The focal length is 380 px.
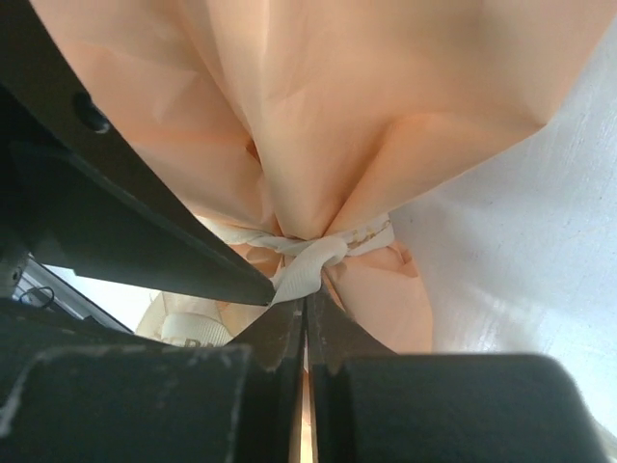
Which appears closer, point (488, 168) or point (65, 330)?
point (65, 330)

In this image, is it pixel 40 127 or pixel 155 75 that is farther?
pixel 155 75

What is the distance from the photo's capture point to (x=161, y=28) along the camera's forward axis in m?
0.150

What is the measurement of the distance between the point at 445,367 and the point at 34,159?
8.8 cm

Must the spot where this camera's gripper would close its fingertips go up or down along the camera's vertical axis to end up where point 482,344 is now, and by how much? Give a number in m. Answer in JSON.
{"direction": "down", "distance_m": 0.027}

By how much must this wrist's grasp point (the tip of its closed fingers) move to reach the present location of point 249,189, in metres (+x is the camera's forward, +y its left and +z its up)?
(0.002, 0.023, 0.037)

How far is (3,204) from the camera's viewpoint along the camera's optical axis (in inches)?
3.65

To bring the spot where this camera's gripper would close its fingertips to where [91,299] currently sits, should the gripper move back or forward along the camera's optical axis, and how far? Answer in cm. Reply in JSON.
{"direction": "forward", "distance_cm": 24.9}

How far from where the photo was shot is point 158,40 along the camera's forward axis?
0.500 feet

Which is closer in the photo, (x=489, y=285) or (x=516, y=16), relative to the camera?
(x=516, y=16)

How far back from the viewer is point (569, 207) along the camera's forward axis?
0.121m

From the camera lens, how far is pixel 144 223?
95 millimetres

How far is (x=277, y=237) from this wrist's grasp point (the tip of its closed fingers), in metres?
0.023

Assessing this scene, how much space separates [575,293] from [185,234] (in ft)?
0.424

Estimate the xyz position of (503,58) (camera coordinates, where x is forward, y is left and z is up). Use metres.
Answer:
(0.095, -0.049, 0.045)

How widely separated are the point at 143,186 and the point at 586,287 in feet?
0.464

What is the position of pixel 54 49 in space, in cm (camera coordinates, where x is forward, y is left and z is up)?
(7.5, 5.1, 3.8)

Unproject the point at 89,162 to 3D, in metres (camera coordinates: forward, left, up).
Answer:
(0.079, 0.046, 0.016)

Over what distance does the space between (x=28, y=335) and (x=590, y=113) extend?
14.9 centimetres

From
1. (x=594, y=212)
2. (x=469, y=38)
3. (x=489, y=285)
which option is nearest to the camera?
(x=469, y=38)

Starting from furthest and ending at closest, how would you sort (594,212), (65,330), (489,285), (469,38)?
(489,285) → (594,212) → (469,38) → (65,330)

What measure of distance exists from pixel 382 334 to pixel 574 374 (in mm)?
74

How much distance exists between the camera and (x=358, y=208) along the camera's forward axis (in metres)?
0.121

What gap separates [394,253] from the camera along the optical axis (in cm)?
13.4

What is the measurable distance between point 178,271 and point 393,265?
7.2cm

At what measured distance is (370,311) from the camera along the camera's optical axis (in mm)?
128

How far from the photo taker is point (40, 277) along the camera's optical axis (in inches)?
18.16
